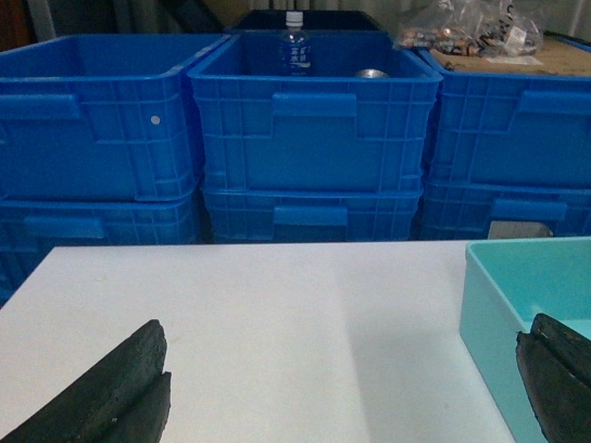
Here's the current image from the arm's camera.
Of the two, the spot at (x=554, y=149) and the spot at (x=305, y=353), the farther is the spot at (x=554, y=149).
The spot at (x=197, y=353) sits 43.0 cm from the camera.
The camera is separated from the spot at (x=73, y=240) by 61.6 cm.
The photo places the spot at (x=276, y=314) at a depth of 47.8 cm.
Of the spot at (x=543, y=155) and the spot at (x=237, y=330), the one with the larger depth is the spot at (x=543, y=155).
